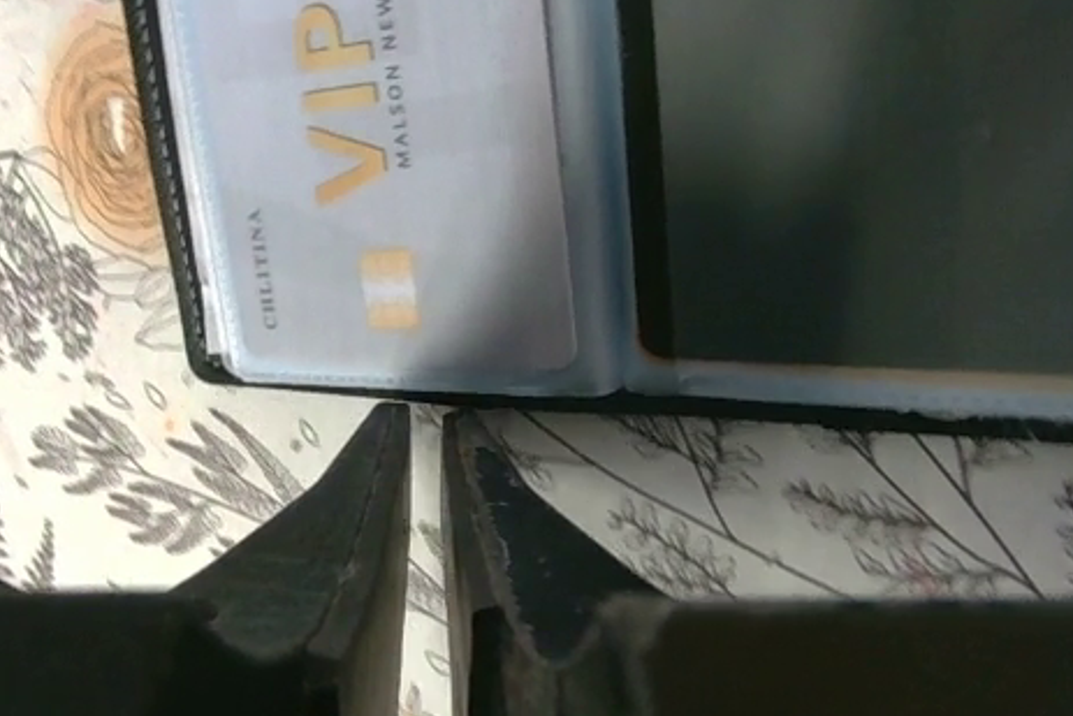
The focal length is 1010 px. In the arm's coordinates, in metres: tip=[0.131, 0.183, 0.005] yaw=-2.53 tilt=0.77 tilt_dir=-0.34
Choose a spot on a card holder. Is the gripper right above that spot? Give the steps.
Card holder: pixel (738, 77)
Where the gripper would land: (438, 422)
Error right in the image ~ 0.043 m
Error up in the image ~ 0.053 m
Image right, in the arm's axes = (cos(yaw), sin(yaw)) = (cos(-2.53), sin(-2.53)) = (-0.819, -0.574)
Image up, in the arm's axes = (-sin(yaw), cos(yaw)) = (0.574, -0.819)
Move = error right * image right + error up * image up = 0.043 * (-0.819, -0.574) + 0.053 * (0.574, -0.819) = (-0.005, -0.068) m
Target = tip + move = (0.131, 0.183) + (-0.005, -0.068) = (0.126, 0.115) m
Distance to move = sqrt((-0.005)**2 + (-0.068)**2) = 0.068 m
Lined up (within 0.02 m)? 0.068 >= 0.02, so no
